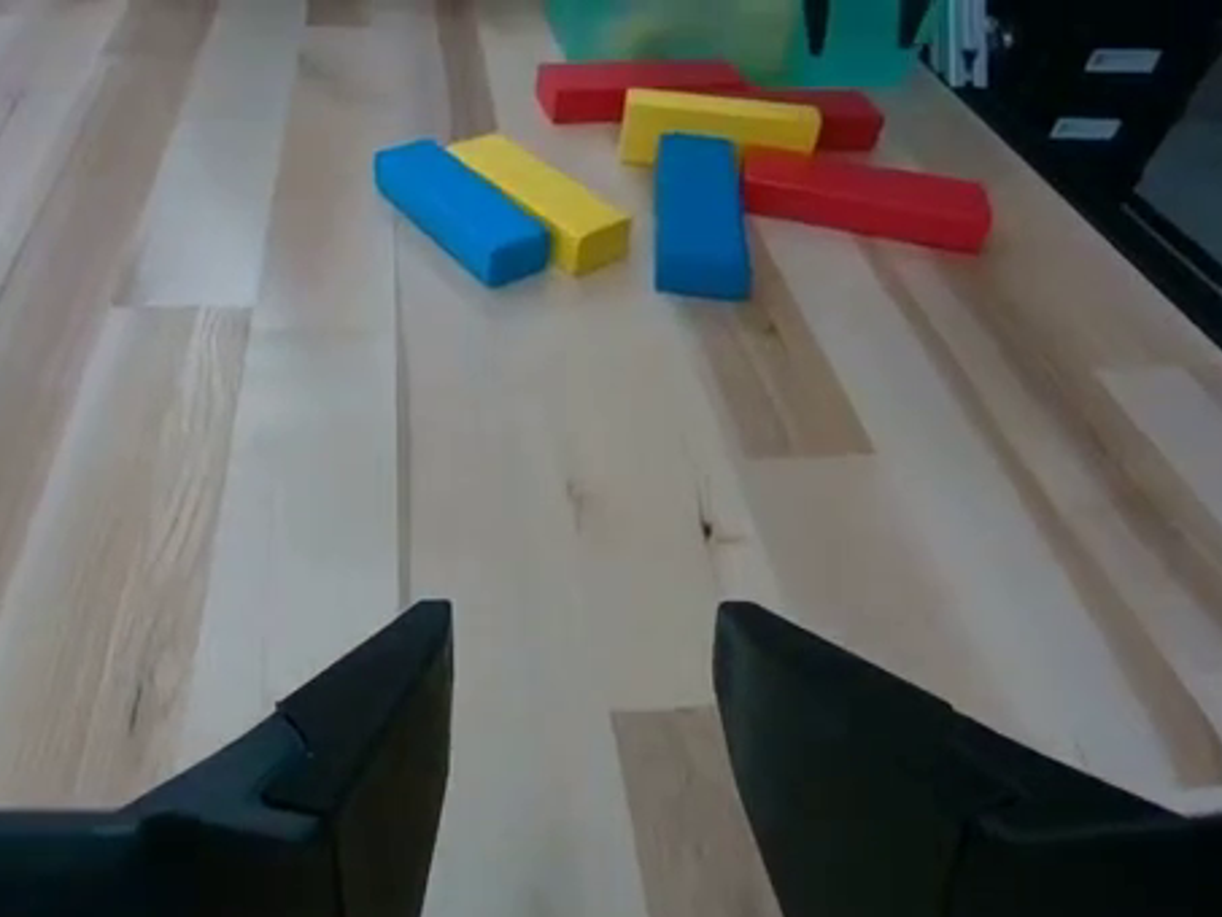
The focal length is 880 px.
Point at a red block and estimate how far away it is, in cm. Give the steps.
Location: (894, 203)
Endpoints: (742, 176), (991, 221)
Size in the image = sqrt((991 - 742)^2 + (221 - 176)^2) = 253 px
Actual size ≈ 9.0 cm
Depth = focal length * actual size / size in the image = 880 * 9.0 / 253 = 31.3 cm
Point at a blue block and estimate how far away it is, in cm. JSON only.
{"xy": [457, 206], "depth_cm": 29.2}
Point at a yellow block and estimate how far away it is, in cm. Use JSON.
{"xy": [589, 225], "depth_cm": 28.9}
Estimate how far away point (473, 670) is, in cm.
18.8
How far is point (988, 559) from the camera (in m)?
0.22
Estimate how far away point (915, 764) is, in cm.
6.5
